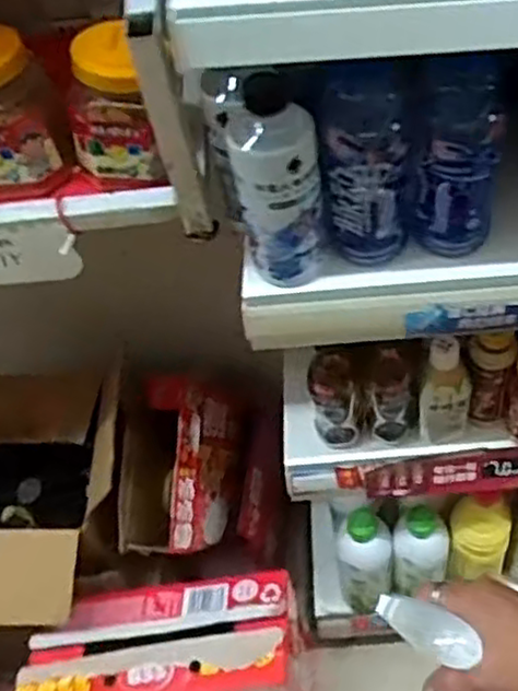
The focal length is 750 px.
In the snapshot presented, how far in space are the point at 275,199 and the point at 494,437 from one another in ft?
1.524

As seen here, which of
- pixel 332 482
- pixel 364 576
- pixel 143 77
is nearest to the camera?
pixel 143 77

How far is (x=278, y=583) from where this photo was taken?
96.1cm

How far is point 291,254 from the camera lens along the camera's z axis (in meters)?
0.611

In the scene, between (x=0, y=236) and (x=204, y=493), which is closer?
(x=0, y=236)

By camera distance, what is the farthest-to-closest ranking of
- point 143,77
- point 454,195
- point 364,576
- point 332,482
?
1. point 364,576
2. point 332,482
3. point 454,195
4. point 143,77

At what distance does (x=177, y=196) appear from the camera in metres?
0.581

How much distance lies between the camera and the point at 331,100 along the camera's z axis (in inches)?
20.90

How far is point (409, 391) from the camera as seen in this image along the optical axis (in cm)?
81.3

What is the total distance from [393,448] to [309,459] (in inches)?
3.93

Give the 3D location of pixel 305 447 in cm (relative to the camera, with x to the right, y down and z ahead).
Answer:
(5.9, 11.8, 91.3)

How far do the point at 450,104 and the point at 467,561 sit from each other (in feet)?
2.426

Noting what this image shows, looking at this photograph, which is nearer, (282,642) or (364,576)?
(282,642)

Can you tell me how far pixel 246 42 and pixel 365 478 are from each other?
1.897ft

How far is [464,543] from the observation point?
104.2 centimetres

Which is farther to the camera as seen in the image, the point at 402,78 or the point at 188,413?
the point at 188,413

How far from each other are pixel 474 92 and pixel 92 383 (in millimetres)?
747

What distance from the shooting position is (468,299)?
0.619m

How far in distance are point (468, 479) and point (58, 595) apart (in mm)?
490

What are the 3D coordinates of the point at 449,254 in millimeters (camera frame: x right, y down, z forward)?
(166, -79, 631)

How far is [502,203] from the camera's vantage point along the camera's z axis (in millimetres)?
663

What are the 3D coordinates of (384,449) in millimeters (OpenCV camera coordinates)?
(150, 120, 891)

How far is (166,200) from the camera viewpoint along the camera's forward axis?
1.946 feet
